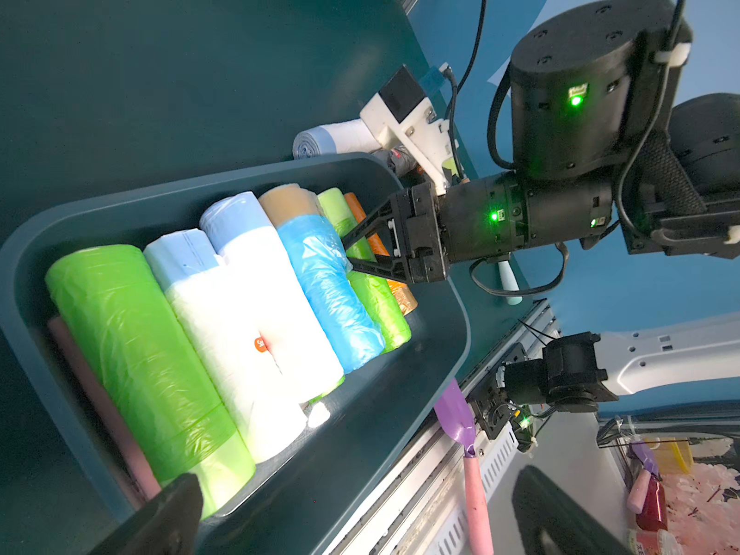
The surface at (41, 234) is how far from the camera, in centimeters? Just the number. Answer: 15.5
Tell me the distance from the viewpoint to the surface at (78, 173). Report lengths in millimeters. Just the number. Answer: 233
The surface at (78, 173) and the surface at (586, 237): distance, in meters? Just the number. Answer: 0.377
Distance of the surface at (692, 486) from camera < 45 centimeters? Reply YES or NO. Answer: NO
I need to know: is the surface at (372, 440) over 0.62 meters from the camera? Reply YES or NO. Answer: NO
